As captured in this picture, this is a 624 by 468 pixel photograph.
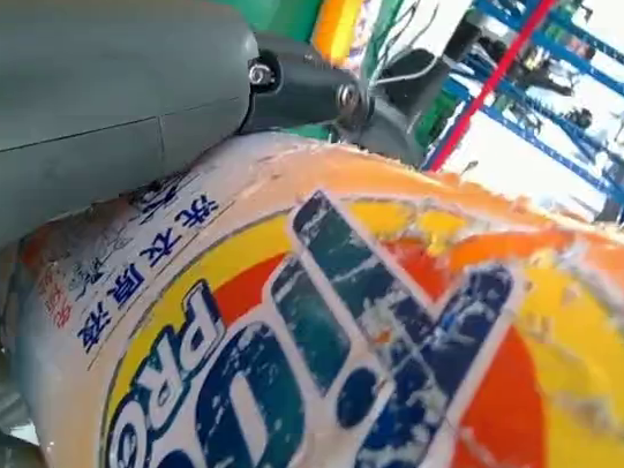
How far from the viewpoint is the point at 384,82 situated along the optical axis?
955 mm

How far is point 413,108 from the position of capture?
1.008m

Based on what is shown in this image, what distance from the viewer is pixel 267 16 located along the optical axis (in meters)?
0.527

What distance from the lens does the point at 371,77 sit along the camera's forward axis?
0.906 m
